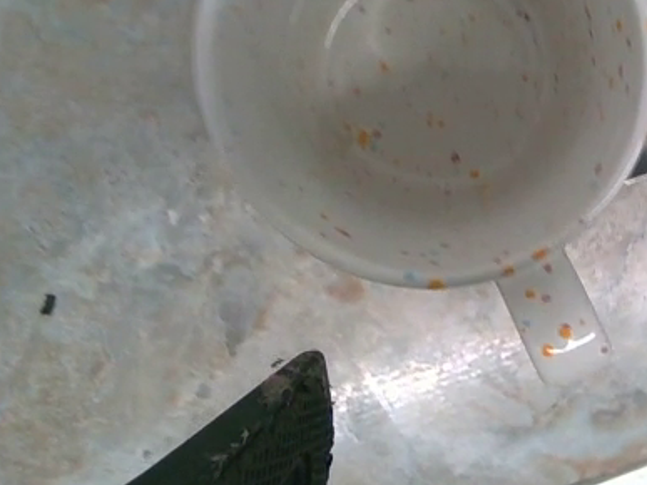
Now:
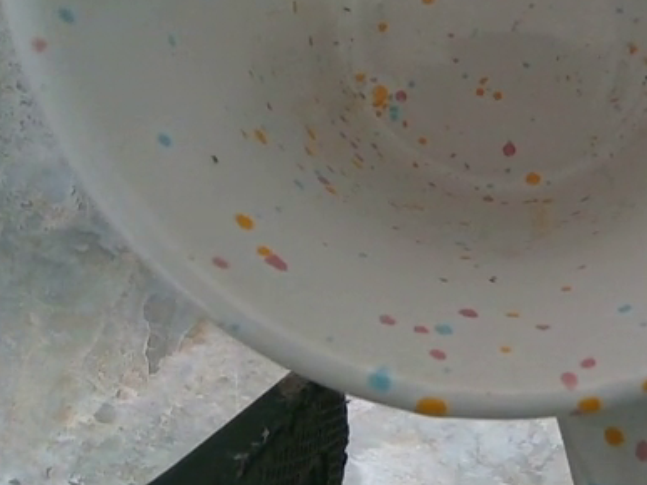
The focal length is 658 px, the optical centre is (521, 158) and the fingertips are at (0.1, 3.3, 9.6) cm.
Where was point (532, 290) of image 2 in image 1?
[479, 234]
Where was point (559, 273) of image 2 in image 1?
[494, 224]
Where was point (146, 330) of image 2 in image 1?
[223, 326]
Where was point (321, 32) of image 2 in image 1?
[318, 102]
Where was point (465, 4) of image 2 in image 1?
[409, 66]
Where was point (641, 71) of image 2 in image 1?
[533, 91]
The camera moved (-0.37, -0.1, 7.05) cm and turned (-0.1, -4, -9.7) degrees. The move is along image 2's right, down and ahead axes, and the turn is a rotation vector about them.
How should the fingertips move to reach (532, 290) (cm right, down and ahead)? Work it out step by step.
Same point in image 1: (479, 234)
Lens distortion: small
Corrected for the turn = (479, 234) rotated by (0.1, 4, 9.7) degrees = (513, 228)
Disparity in y = 228 - 290 = -62 px
Pixels from centre = 228 - 158 = 70 px
Depth = (focal length × move down - pixels from centre × move ahead) / disparity = (658 × (-0.1) - 70 × 7.05) / (-62) = (-65.8 - 493.5) / (-62) = -559.3 / (-62) = 9.0 cm
Right of the camera = (x - centre x) × depth / focal length = (532 - 521) × 9.0 / 658 = 0.2 cm
Down from the camera = (y - centre y) × depth / focal length = (290 - 158) × 9.0 / 658 = 1.8 cm
From the fingertips = (right, down, depth) - fingertips = (0.2, 1.8, 9.0) - (0.1, 3.3, 9.6) = (0.1, -1.5, -0.6) cm
Would closing now pinch that exact spot? maybe
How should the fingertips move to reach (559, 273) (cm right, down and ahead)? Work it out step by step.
Same point in image 1: (494, 224)
Lens distortion: small
Corrected for the turn = (494, 224) rotated by (0.1, 4, 9.7) degrees = (529, 221)
Disparity in y = 221 - 273 = -52 px
Pixels from centre = 221 - 158 = 63 px
Depth = (focal length × move down - pixels from centre × move ahead) / disparity = (658 × (-0.1) - 63 × 7.05) / (-52) = (-65.8 - 444.15) / (-52) = -509.95 / (-52) = 9.8 cm
Right of the camera = (x - centre x) × depth / focal length = (559 - 521) × 9.8 / 658 = 0.6 cm
Down from the camera = (y - centre y) × depth / focal length = (273 - 158) × 9.8 / 658 = 1.7 cm
From the fingertips = (right, down, depth) - fingertips = (0.6, 1.7, 9.8) - (0.1, 3.3, 9.6) = (0.5, -1.6, 0.2) cm
Would closing now pinch that exact spot? maybe
